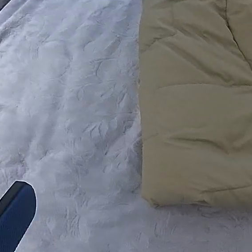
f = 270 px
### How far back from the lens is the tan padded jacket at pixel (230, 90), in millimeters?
roughly 297 mm

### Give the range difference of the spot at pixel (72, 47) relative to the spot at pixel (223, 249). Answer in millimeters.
roughly 175 mm

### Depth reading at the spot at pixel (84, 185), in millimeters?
roughly 381 mm

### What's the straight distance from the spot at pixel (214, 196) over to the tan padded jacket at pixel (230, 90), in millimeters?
roughly 121 mm

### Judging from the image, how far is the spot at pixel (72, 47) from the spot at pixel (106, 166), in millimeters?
roughly 240 mm

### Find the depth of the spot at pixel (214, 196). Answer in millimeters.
roughly 273 mm

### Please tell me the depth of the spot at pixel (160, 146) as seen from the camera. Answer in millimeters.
roughly 306 mm

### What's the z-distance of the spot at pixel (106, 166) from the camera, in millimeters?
roughly 391 mm

